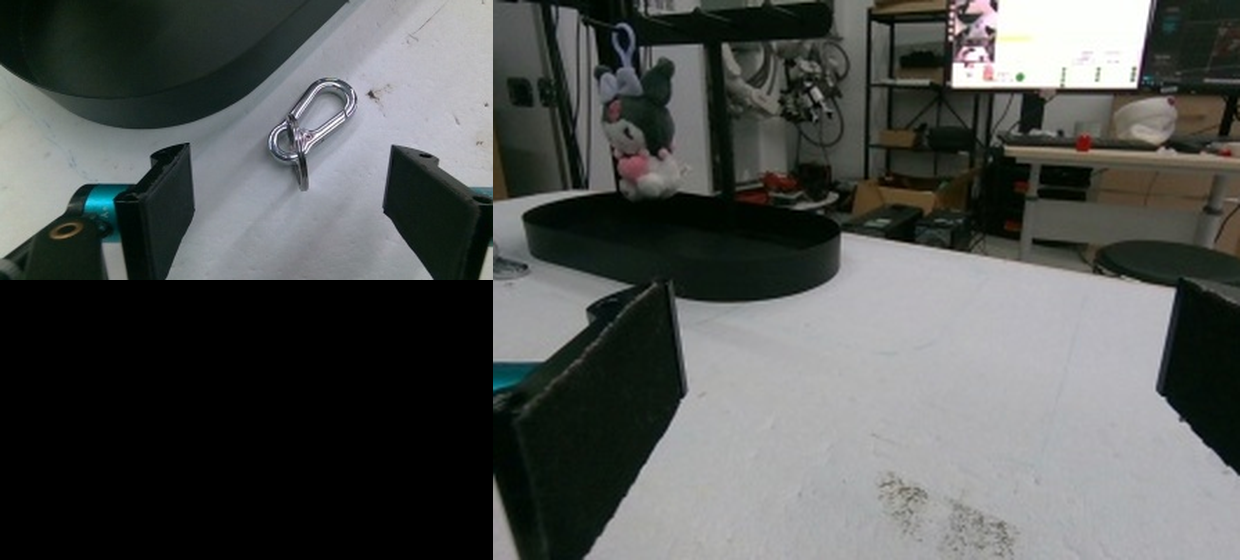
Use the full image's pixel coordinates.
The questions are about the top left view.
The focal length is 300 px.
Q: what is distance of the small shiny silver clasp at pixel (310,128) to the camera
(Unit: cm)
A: approximately 13.6 cm
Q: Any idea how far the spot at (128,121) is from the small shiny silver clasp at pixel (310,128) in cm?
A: approximately 8.1 cm
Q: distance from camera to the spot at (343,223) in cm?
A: approximately 11.9 cm
